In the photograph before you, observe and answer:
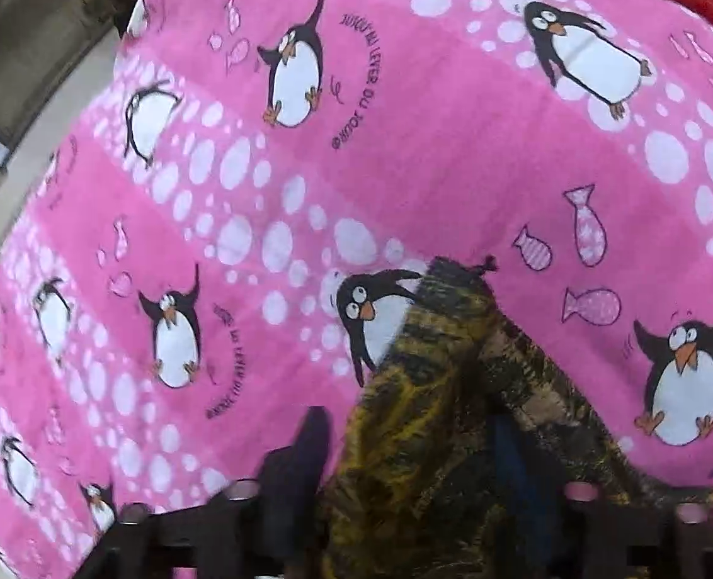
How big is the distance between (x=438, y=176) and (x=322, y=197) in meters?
0.05

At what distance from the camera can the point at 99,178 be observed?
19.5 centimetres

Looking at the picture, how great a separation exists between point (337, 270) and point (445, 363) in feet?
0.20

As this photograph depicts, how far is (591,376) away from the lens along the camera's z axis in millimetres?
104

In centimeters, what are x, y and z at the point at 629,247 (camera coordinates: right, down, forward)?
(7.8, -1.3, 9.1)

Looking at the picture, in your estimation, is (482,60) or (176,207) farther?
(176,207)

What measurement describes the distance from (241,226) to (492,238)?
0.347 ft

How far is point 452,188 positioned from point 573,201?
36 millimetres

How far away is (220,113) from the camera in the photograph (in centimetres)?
16.3

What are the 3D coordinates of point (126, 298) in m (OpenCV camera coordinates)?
(-0.124, 0.003, 0.182)

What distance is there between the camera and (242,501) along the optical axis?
0.07 metres

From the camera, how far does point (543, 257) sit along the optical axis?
0.338ft

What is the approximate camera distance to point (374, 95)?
0.12m

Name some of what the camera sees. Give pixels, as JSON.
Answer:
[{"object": "bunched cloth", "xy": [441, 448]}]

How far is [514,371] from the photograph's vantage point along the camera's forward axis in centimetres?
10.2

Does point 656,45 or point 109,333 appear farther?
point 109,333

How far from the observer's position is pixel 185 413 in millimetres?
170

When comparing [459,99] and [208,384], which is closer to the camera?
[459,99]
